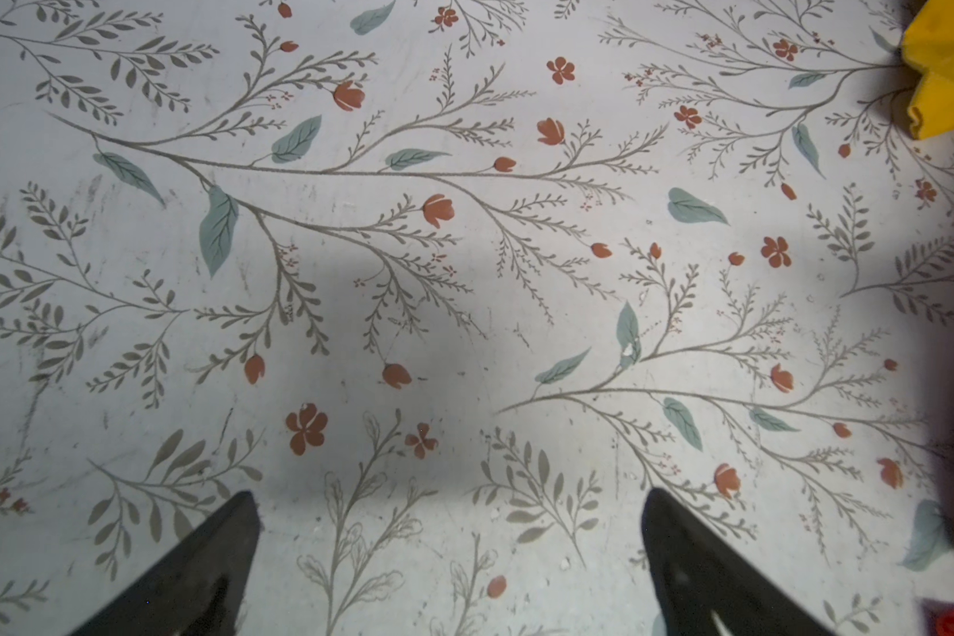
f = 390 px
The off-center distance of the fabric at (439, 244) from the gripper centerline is 2 mm to the left.
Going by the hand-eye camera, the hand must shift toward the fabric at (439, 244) up.
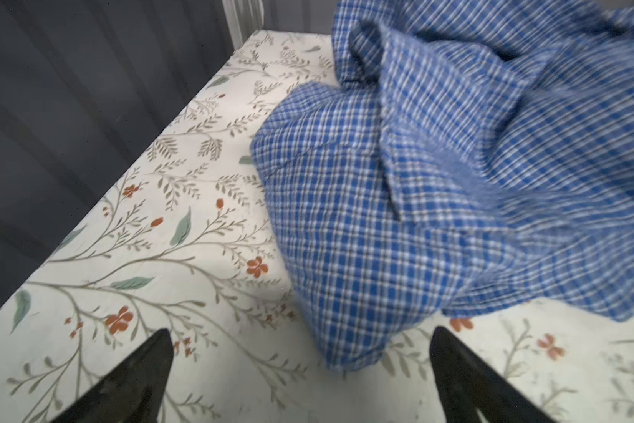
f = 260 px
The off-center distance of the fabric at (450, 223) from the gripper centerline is 64 mm to the right.
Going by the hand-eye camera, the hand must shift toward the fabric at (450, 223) up.
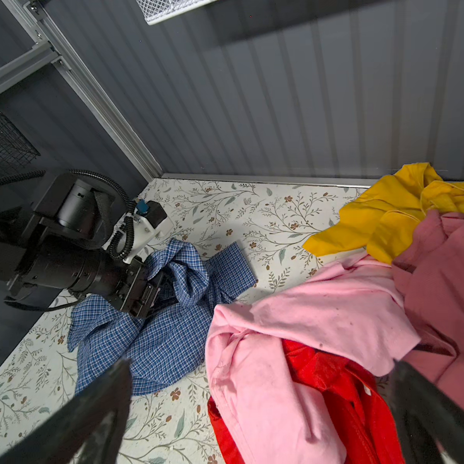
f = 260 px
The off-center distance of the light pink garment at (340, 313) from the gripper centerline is 92 mm to the right.
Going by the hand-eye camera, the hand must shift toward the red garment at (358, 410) down.
